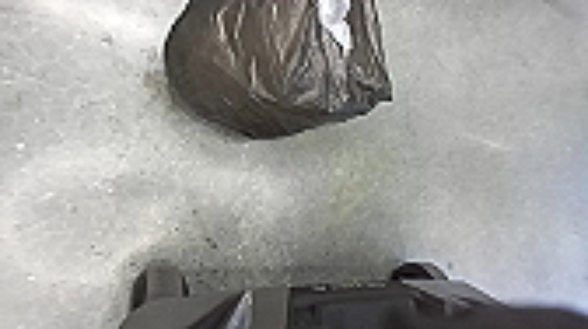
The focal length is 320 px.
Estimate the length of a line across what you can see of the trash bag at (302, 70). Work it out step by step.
True size ≈ 39.7 cm
Edge pixels: (166, 70), (386, 70)
Size in pixels = 386 - 166 = 220 px
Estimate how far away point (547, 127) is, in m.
1.264
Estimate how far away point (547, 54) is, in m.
1.285
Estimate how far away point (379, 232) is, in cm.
82.0
